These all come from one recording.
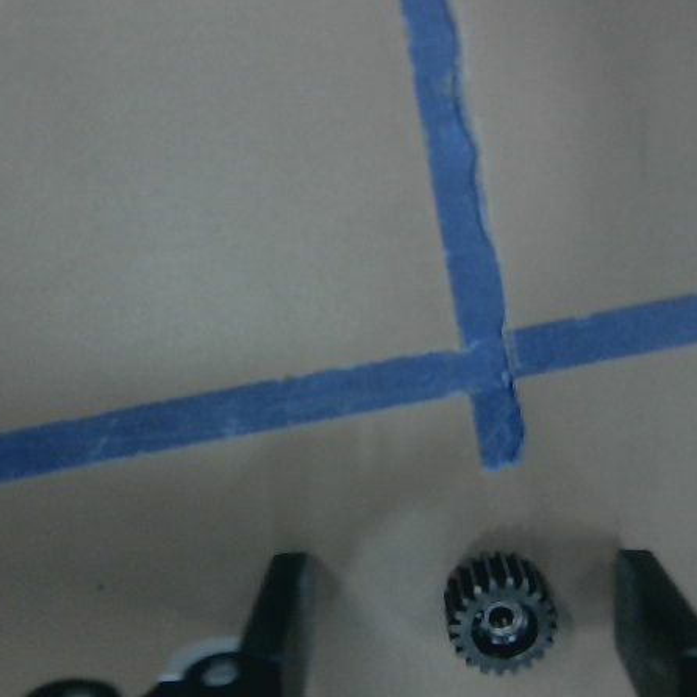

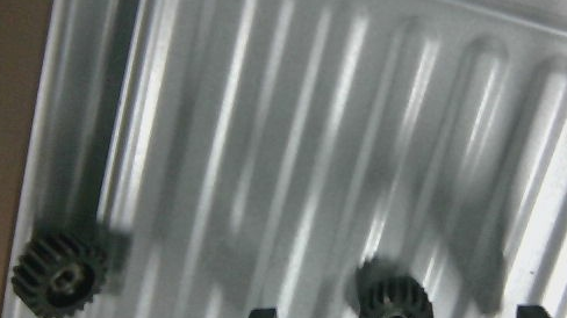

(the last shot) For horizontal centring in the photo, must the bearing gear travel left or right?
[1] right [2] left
1
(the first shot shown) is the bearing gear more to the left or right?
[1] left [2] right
2
